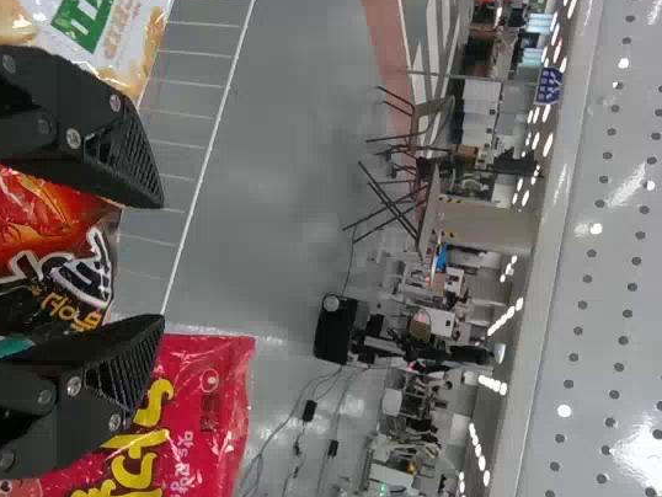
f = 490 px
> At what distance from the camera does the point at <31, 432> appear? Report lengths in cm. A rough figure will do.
11
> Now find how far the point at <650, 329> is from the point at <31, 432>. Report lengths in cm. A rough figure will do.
31
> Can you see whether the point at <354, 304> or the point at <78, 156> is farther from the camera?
point at <354, 304>
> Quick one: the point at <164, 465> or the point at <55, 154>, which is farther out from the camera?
point at <164, 465>
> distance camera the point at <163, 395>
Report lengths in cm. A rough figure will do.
31
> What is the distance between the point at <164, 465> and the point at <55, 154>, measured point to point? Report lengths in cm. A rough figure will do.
24
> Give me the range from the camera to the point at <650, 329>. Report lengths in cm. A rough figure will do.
28
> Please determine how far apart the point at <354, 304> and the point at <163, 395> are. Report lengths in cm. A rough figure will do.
390
